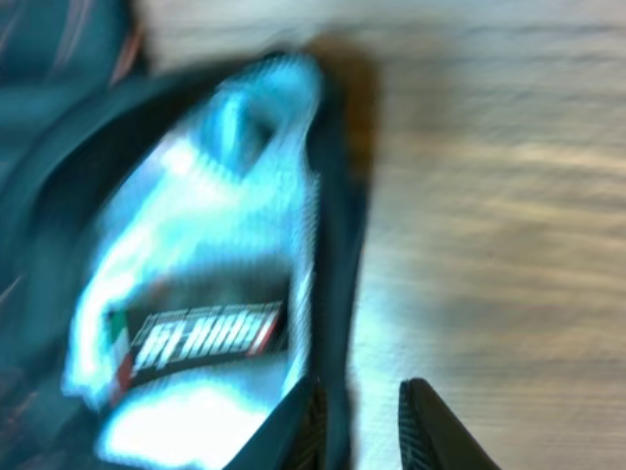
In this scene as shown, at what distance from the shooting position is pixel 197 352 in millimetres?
154

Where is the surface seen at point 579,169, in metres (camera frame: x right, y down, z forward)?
(0.079, -0.019, 0.126)

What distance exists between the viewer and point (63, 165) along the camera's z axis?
14.7cm

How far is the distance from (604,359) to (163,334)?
6.00 inches

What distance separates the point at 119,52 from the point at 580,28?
126 mm

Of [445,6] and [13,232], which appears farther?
[13,232]

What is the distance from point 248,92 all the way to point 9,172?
84mm

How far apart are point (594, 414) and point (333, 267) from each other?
116 mm

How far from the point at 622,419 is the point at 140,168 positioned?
192 mm

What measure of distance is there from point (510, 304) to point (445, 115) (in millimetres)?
68

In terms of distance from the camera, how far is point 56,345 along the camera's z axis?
175 millimetres

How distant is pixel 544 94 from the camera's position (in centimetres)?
12.0

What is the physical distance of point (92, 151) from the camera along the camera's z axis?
143mm

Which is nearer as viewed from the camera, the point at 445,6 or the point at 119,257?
the point at 445,6

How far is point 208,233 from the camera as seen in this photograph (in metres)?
0.143

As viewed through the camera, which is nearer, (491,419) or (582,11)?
(582,11)

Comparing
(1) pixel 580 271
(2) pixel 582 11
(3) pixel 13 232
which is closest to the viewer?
(2) pixel 582 11

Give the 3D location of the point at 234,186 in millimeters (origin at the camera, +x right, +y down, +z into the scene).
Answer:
(-23, -14, 136)

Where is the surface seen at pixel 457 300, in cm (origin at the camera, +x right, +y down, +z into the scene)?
(4.9, 2.2, 14.9)

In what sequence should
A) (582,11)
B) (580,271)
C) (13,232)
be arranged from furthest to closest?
1. (13,232)
2. (580,271)
3. (582,11)

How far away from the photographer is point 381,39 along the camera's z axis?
0.121 m

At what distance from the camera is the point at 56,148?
0.477 ft

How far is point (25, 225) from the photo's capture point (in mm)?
159
